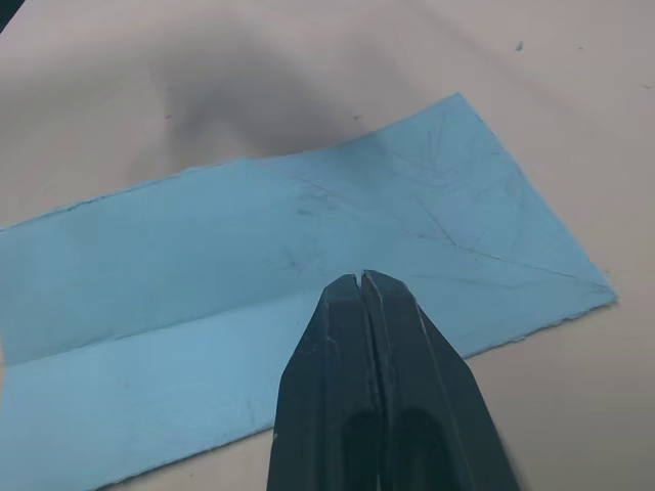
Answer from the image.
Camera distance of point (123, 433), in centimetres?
8.9
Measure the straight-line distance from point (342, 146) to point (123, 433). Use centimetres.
10.3
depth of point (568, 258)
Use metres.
0.102
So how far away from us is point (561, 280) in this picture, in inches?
3.9
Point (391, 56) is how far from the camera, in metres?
0.170
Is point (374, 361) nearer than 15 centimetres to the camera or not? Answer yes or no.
yes
